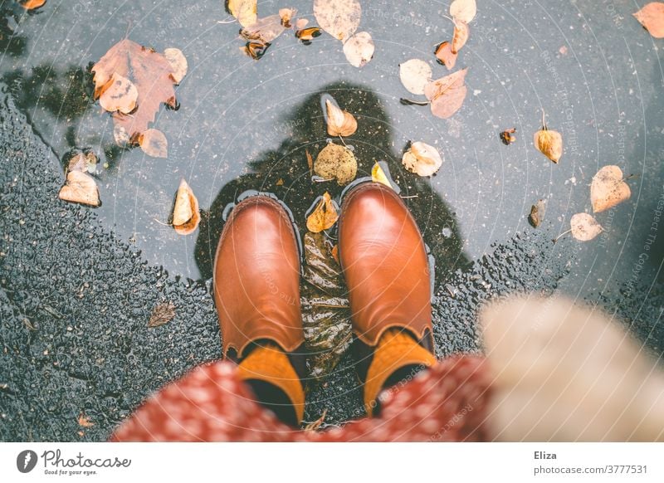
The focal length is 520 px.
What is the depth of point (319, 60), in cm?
62.5
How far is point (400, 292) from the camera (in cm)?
61.3
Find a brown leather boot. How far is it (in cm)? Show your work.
Pixel: (385, 284)
Edge pixels: (370, 412), (373, 182)
Size in pixels = sqrt((373 - 370)^2 + (412 - 182)^2) = 230 px
Real size ≈ 27.1 cm
Depth = focal length * real size / size in pixels = 520 * 27.1 / 230 = 61.3 cm
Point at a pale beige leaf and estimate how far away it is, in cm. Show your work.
Pixel: (446, 94)
Edge pixels: (433, 114), (464, 69)
Size in pixels = sqrt((464 - 433)^2 + (114 - 69)^2) = 55 px
Real size ≈ 6.6 cm
Depth = focal length * real size / size in pixels = 520 * 6.6 / 55 = 62.4 cm
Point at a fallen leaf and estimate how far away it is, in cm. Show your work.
Pixel: (144, 80)
Edge pixels: (123, 40), (147, 128)
Size in pixels = sqrt((147 - 123)^2 + (128 - 40)^2) = 91 px
Real size ≈ 10.7 cm
Depth = focal length * real size / size in pixels = 520 * 10.7 / 91 = 61.1 cm
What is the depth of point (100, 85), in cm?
61.9
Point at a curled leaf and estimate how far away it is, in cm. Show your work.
Pixel: (185, 210)
Edge pixels: (183, 179), (186, 234)
Size in pixels = sqrt((186 - 183)^2 + (234 - 179)^2) = 55 px
Real size ≈ 6.6 cm
Depth = focal length * real size / size in pixels = 520 * 6.6 / 55 = 62.4 cm
